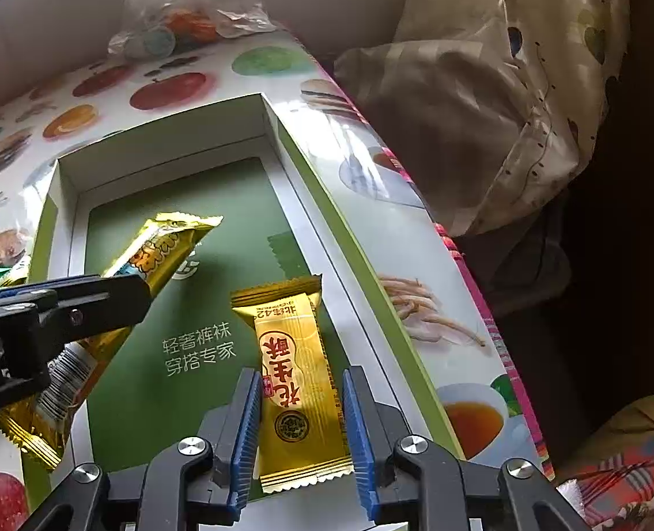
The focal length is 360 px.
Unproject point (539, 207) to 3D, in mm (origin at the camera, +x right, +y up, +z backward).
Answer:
(301, 86, -432)

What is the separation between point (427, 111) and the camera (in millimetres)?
471

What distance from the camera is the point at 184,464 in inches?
2.57

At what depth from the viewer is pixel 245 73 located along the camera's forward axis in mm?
315

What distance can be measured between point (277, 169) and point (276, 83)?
0.138 m

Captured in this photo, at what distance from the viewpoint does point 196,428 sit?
12.3cm

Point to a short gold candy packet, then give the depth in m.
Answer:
(295, 373), 0.118 m

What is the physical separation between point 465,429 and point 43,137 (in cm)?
43.6

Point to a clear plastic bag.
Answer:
[186, 4]

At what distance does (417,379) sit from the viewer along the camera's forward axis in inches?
4.30

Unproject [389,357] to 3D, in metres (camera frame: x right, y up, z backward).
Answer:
(0.026, -0.037, -0.140)

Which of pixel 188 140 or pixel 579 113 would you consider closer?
pixel 188 140

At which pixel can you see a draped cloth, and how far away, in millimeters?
(503, 68), 412 millimeters

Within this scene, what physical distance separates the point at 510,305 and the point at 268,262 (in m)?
0.559

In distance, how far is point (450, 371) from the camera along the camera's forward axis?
0.142m

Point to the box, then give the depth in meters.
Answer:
[163,148], 0.210 meters

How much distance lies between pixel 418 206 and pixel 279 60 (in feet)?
0.822

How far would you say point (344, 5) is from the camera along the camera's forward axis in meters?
0.490

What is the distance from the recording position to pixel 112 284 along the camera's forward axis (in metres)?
0.106

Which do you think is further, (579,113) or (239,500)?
(579,113)

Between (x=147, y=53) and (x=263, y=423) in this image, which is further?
(x=147, y=53)
